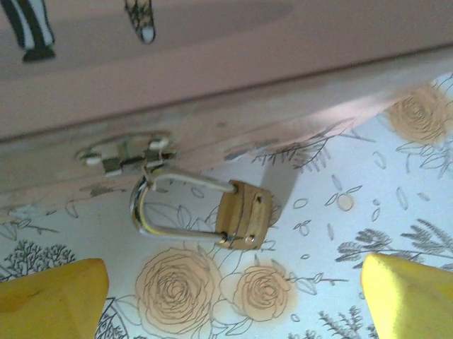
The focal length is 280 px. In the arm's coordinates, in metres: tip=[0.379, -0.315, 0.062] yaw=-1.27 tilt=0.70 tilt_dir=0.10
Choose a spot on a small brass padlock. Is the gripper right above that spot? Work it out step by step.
Small brass padlock: pixel (243, 222)
Going straight down, the gripper lands at: (218, 259)
Gap right in the picture ~ 0.008 m
Gap up in the picture ~ 0.017 m
Picture right, in the arm's axes = (cos(yaw), sin(yaw)) = (cos(-1.27), sin(-1.27)) = (0.296, -0.955)
Picture up, in the arm's axes = (-sin(yaw), cos(yaw)) = (0.955, 0.296)
Move = gap right * picture right + gap up * picture up = 0.008 * (0.296, -0.955) + 0.017 * (0.955, 0.296) = (0.019, -0.003) m
Target = tip + move = (0.379, -0.315) + (0.019, -0.003) = (0.398, -0.318) m
Distance to move = sqrt(0.019**2 + (-0.003)**2) = 0.019 m
Lined up (within 0.02 m)? 0.019 < 0.02, so yes
